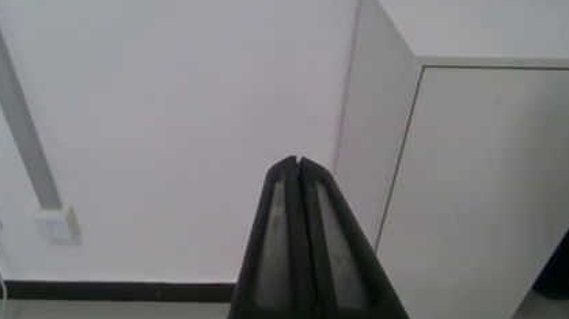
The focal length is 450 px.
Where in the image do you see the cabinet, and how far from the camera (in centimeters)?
(481, 23), 51.0 centimeters

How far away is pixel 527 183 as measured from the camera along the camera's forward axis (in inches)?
21.29

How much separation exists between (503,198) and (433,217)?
0.275 ft

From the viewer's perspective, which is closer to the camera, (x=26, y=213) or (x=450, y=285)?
(x=450, y=285)

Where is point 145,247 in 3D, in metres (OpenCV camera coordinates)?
(-0.312, 0.197, 0.974)

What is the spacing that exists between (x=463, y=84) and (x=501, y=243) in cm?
26.4

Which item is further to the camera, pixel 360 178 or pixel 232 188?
pixel 232 188

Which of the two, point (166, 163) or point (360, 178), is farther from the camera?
point (166, 163)

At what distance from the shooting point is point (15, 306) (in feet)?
3.436

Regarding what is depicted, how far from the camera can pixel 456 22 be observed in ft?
1.678

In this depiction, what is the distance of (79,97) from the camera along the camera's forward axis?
2.475ft

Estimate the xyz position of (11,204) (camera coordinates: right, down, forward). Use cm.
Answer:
(-56.5, 9.2, 88.8)

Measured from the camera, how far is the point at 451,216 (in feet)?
1.836

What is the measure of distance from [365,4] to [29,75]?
546mm

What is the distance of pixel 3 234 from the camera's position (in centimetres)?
93.6

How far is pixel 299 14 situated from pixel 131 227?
56.0 cm

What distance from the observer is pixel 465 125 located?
48.1cm

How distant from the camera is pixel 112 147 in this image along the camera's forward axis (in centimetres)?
81.4
